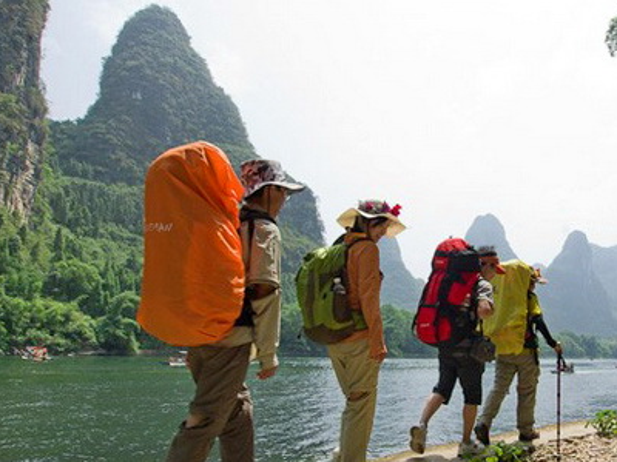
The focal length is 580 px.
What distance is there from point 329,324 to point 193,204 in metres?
1.40

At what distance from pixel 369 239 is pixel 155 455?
11099mm

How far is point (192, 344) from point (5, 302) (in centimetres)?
8027

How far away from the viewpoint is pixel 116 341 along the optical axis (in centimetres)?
7547

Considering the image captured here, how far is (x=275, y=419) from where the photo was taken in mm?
19963

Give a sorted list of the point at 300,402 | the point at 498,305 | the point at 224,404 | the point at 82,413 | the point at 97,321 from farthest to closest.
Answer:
the point at 97,321
the point at 300,402
the point at 82,413
the point at 498,305
the point at 224,404

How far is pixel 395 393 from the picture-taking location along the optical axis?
32.5 meters

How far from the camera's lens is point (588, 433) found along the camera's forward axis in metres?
6.23

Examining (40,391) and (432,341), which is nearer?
(432,341)

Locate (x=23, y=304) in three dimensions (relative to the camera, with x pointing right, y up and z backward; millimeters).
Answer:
(-34318, -8951, -75260)

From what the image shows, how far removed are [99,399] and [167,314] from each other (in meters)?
24.8

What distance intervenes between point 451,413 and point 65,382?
72.1ft

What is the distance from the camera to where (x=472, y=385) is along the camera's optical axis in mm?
5001

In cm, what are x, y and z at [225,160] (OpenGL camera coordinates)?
(-47, 41, -348)

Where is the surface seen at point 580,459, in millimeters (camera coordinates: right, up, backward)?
(2293, -1937, -4647)

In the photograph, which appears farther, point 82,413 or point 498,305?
point 82,413

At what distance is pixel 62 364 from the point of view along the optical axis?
5233 cm

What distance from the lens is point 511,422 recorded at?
762 inches

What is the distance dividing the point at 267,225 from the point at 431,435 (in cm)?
1459

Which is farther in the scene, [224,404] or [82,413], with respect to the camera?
[82,413]

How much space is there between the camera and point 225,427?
3.49 m

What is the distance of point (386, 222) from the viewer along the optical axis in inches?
173

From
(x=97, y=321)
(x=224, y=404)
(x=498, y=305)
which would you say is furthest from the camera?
(x=97, y=321)
